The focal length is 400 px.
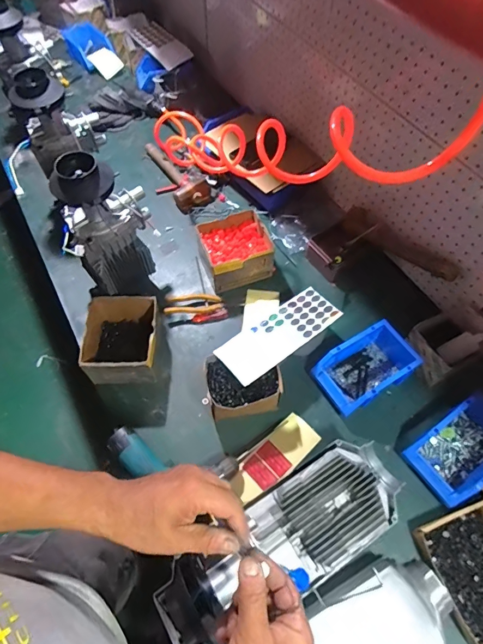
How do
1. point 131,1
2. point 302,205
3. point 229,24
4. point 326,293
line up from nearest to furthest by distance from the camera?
point 326,293 → point 302,205 → point 229,24 → point 131,1

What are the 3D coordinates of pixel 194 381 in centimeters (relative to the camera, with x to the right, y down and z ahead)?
(-9.6, 12.4, 82.0)

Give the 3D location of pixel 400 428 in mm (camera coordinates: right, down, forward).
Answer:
(314, 210, 781)

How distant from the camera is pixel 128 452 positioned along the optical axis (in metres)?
0.708

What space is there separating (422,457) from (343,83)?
4.103ft

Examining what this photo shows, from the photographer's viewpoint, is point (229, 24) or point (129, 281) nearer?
point (129, 281)

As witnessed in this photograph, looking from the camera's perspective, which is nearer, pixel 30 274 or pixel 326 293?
pixel 326 293

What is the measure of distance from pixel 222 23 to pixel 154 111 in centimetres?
35.3

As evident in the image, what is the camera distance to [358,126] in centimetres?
140.1

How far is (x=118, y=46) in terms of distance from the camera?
4.605 ft

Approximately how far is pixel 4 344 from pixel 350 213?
60.03 inches

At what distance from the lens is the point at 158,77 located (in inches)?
48.96

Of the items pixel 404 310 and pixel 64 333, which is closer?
pixel 404 310

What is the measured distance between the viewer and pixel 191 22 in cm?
133.3

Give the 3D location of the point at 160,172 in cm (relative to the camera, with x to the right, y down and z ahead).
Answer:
(-22.9, -42.1, 111.4)

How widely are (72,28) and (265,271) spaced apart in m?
1.260

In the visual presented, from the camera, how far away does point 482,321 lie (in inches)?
30.90

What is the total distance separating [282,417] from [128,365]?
316mm

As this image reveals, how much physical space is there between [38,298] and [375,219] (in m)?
1.508

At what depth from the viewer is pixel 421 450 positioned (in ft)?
2.477

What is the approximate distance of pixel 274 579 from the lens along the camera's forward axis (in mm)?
384

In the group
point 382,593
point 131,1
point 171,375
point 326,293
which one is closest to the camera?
point 382,593

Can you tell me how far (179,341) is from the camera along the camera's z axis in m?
0.867
